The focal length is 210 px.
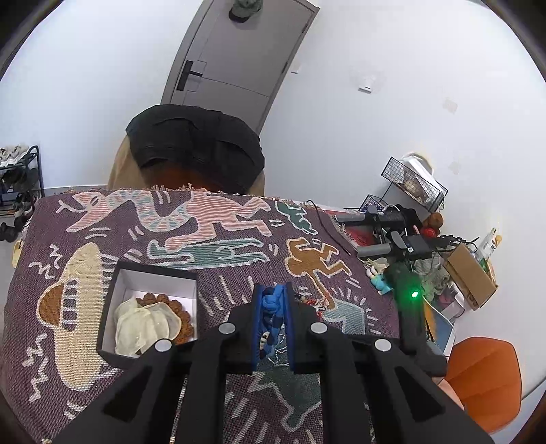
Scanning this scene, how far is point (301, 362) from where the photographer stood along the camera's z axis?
0.215ft

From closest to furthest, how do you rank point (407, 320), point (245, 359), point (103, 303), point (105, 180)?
point (245, 359) → point (407, 320) → point (103, 303) → point (105, 180)

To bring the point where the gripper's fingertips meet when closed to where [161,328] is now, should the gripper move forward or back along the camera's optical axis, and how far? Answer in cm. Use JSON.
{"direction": "forward", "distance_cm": 5.8}

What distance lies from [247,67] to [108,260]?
64.42 inches

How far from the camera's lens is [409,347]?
0.137 meters

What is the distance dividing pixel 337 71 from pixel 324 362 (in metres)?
1.488

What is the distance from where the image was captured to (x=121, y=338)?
0.148 m

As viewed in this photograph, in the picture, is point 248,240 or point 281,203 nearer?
point 248,240

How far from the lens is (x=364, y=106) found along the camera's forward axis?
0.904 meters

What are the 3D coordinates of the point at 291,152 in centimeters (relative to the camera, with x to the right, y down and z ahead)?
(12.9, -57.4, 140.0)

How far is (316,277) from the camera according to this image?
0.411 metres

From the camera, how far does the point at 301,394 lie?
0.211m

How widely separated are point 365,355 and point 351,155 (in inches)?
44.60

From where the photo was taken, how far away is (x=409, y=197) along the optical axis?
0.780 meters

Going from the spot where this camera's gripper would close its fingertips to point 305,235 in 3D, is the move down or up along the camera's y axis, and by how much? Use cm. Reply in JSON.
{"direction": "up", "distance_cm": 3.2}

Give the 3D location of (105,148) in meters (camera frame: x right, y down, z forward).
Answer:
(-1.242, -0.635, 1.078)

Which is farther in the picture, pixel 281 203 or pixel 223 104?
pixel 223 104

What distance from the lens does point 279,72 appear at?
135.7cm

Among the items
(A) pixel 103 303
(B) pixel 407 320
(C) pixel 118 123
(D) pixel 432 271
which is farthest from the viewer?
(C) pixel 118 123

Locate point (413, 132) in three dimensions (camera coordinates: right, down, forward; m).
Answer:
(0.645, -0.468, 0.726)

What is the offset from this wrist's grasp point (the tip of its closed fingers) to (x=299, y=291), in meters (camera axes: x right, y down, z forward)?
(0.047, 0.067, 0.232)

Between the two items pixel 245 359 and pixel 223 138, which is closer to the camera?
pixel 245 359

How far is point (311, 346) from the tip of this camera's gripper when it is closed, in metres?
0.060

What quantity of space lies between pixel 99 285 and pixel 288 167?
4.517 feet

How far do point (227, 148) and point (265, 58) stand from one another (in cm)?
125.8

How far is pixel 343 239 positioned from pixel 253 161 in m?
0.381

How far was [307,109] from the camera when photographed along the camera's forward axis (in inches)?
48.87
